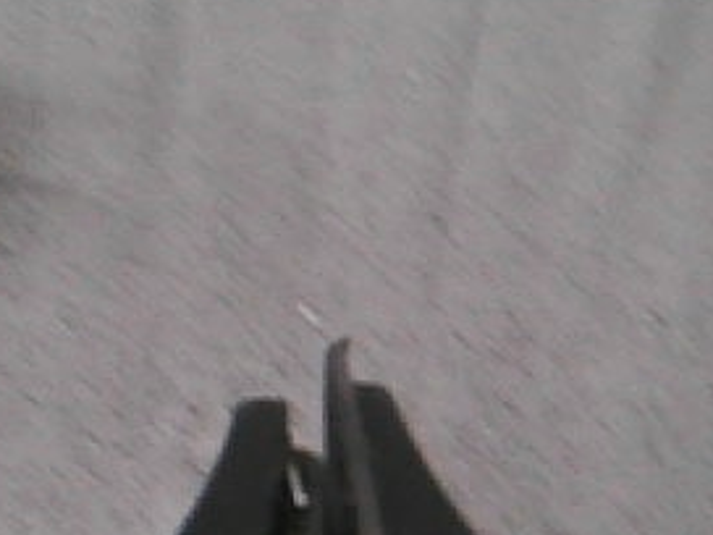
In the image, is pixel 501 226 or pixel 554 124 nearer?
pixel 501 226

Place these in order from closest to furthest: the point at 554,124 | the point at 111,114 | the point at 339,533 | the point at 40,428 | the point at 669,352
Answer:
the point at 339,533 → the point at 40,428 → the point at 669,352 → the point at 111,114 → the point at 554,124

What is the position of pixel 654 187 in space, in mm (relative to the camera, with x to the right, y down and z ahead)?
(118, -32, 519)

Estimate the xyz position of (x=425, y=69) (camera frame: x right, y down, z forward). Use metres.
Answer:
(0.032, -0.091, 0.592)

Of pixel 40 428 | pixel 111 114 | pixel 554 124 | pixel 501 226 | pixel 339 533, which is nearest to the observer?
pixel 339 533

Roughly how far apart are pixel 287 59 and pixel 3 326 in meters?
0.235

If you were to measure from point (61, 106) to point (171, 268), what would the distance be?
0.415ft

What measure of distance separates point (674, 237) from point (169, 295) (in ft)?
0.630

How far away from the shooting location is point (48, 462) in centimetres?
34.9

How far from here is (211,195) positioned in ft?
1.558

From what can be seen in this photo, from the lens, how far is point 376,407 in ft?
0.358

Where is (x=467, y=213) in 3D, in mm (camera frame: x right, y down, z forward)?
(42, -20, 485)

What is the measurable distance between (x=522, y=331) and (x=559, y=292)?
29 mm

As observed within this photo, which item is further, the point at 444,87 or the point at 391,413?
the point at 444,87

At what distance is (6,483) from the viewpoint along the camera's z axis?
341mm

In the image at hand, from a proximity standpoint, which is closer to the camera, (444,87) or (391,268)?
(391,268)

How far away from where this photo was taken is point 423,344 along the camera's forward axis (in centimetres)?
41.2

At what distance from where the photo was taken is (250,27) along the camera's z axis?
24.07 inches

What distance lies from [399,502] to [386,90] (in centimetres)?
48.4

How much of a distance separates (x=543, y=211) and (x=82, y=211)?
0.173 m

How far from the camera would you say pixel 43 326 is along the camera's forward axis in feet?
1.307

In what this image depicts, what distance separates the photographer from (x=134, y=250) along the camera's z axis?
43.9 cm

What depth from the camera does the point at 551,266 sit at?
1.514 feet
